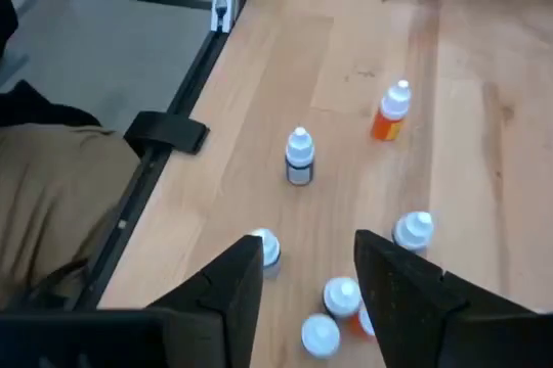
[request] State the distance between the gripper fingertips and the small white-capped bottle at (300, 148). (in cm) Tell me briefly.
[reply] It measures 9.2 cm.
